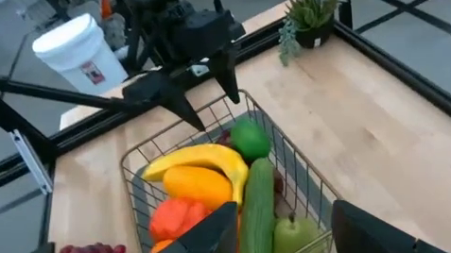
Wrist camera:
Question: Getting the yellow banana @ (x=208, y=155) to the basket @ (x=308, y=195) means moving it which way on screen, right or left?
A) right B) left
Answer: A)

Question: Considering only the image's vertical axis, to reach the yellow banana @ (x=208, y=155), which way does the basket @ (x=308, y=195) need to move?
A) up B) down
Answer: A)

